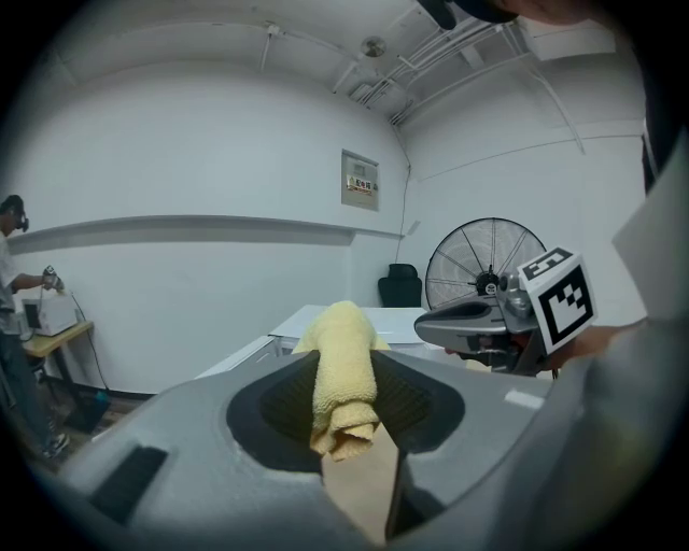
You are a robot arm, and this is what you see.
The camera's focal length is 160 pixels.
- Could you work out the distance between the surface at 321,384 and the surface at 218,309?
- The 3D distance between the surface at 321,384 and the surface at 218,309 comes to 1.32 m.
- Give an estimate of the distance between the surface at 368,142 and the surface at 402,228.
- The Euclidean distance from the surface at 368,142 to the surface at 402,228 measures 1.00 m.
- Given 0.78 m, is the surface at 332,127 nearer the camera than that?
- No.
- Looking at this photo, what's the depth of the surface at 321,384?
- The surface at 321,384 sits 0.08 m from the camera.
